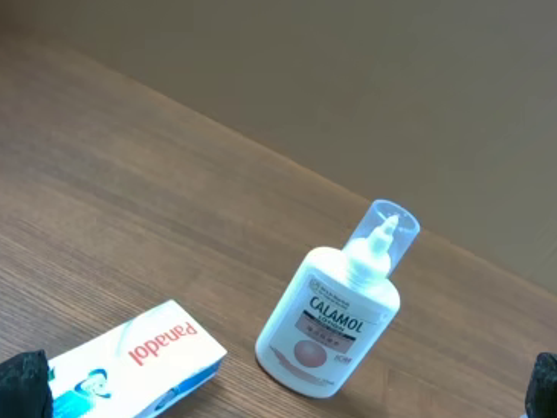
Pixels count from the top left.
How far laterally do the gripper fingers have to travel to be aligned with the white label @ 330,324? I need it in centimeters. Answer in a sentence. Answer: The side offset from the fingertips to the white label @ 330,324 works out to 2.2 centimeters to the right.
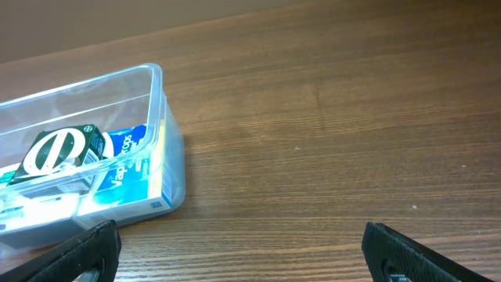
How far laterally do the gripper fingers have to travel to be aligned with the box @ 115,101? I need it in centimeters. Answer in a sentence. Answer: The side offset from the fingertips to the box @ 115,101 works out to 15.2 centimeters to the left.
